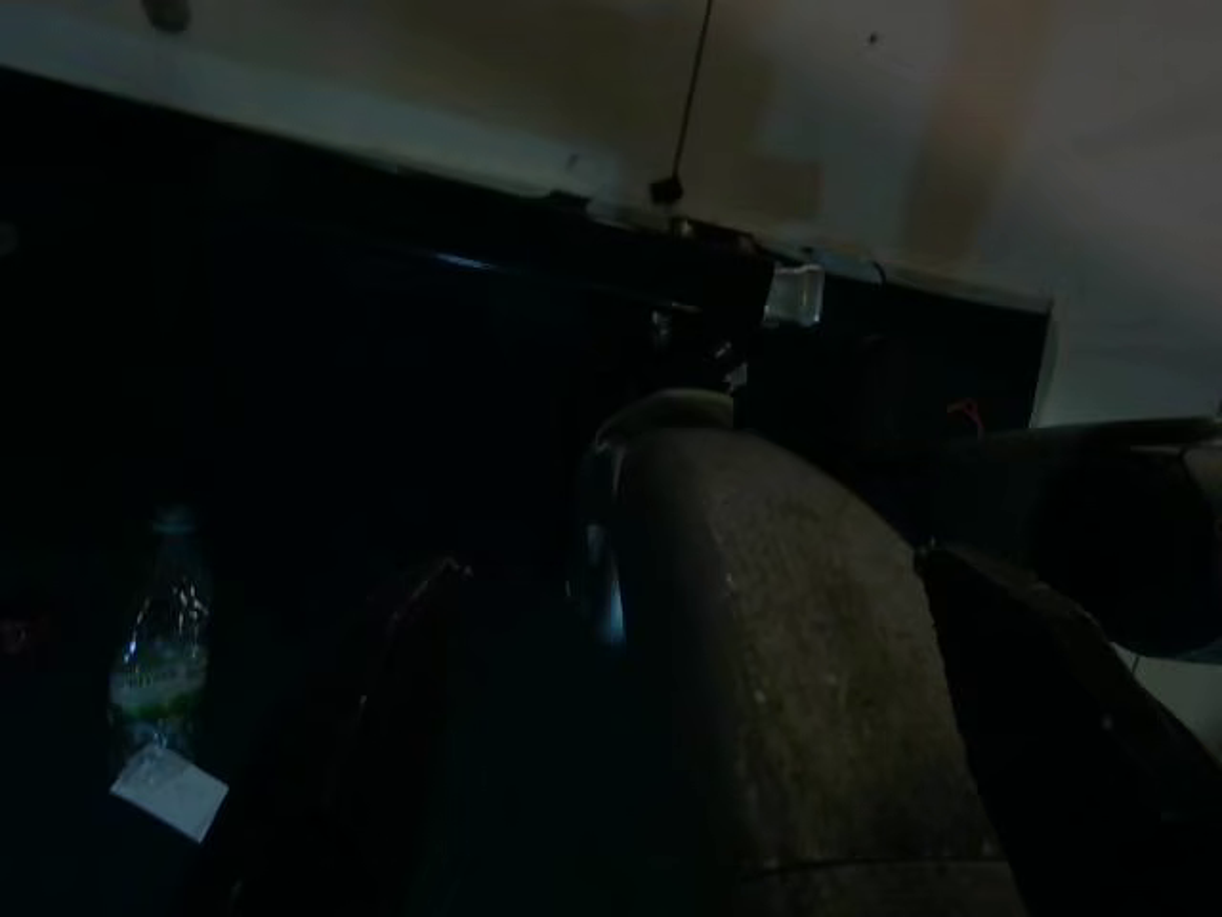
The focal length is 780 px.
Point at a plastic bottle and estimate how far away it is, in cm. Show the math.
Pixel: (159, 673)
Endpoints: (147, 744), (185, 510)
Span in the image = sqrt((185 - 147)**2 + (744 - 510)**2) = 237 px
Actual span ~ 12.7 cm
Depth = focal length * actual span / span in the image = 780 * 12.7 / 237 = 41.8 cm
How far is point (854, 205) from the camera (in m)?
0.40
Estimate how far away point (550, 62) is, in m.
0.38
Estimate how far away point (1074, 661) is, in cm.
7.7
